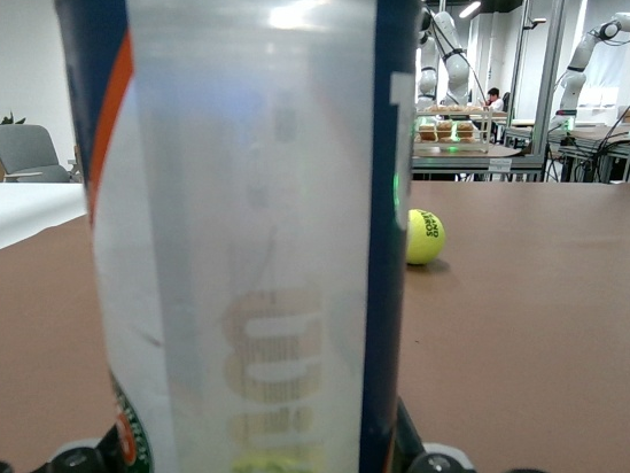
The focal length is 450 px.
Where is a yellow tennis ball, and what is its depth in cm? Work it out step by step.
Pixel: (426, 235)
Endpoints: (424, 263), (427, 211)
Apparent size = √((427 − 424)² + (263 − 211)²) = 52 px
True size ≈ 6.1 cm
Depth = focal length × true size / apparent size = 450 × 6.1 / 52 = 52.8 cm
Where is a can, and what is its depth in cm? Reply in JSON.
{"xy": [242, 105], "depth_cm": 7.5}
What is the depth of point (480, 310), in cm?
42.5
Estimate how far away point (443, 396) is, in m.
0.300
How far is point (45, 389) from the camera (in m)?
0.311
